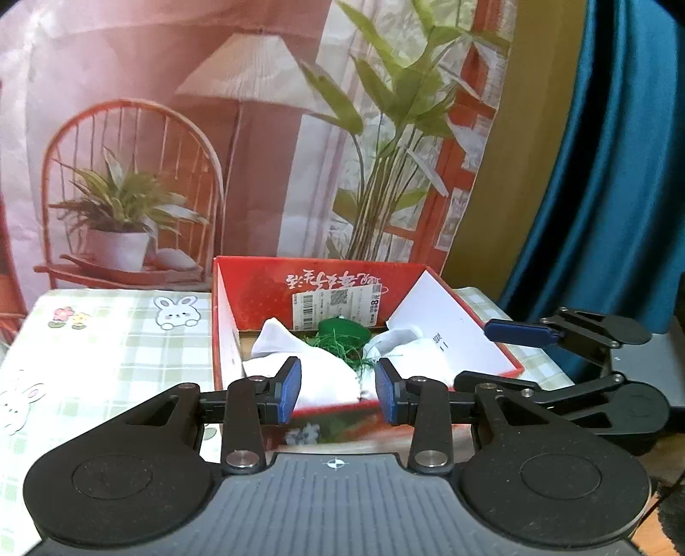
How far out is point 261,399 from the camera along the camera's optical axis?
0.304 feet

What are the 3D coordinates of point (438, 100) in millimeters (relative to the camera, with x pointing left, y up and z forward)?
(-182, 344, 503)

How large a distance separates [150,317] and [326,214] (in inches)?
13.79

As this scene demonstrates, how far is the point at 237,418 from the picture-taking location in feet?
0.247

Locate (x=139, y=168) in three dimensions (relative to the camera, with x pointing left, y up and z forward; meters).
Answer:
(0.344, 0.203, 0.447)

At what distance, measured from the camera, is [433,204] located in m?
0.615

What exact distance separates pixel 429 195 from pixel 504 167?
0.216m

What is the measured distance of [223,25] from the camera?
1.170 feet

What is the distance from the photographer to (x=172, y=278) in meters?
0.565

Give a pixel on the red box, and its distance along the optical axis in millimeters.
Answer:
(266, 282), 386 millimeters

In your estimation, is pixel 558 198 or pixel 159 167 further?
pixel 558 198

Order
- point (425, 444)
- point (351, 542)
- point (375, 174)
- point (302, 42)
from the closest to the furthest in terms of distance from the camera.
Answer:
point (351, 542) → point (425, 444) → point (302, 42) → point (375, 174)

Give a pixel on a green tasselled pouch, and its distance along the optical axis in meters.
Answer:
(342,337), 0.429 meters

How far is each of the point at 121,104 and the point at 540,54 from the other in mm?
878

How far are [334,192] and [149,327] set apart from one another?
382 millimetres

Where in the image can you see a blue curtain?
(620, 170)

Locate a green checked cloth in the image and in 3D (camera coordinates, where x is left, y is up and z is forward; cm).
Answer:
(107, 350), at (30.3, -8.3, 33.2)

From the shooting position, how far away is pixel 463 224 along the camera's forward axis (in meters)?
0.673

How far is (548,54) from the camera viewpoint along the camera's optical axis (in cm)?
49.3

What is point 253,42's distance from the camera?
0.387 meters

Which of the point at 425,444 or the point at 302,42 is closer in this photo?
the point at 425,444
